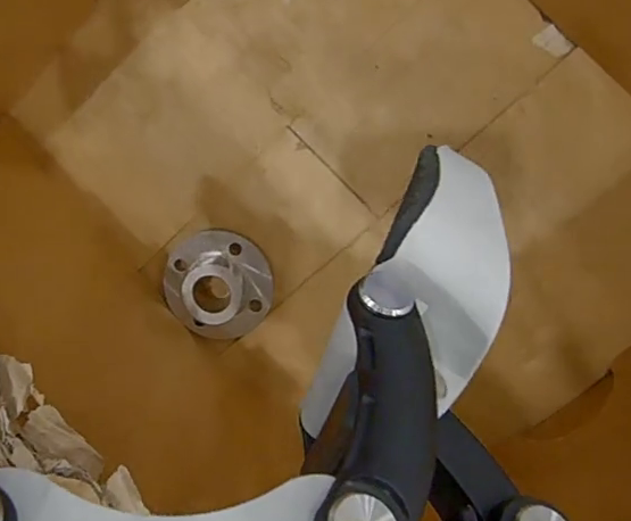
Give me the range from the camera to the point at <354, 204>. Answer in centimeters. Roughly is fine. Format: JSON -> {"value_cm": 28}
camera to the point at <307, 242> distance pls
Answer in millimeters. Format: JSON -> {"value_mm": 287}
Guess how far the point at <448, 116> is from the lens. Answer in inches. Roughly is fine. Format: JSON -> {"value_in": 11}
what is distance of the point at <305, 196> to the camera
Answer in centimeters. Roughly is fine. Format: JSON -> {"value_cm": 28}
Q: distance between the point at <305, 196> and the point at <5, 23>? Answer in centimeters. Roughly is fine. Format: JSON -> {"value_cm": 17}
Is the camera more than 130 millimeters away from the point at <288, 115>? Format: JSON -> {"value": true}
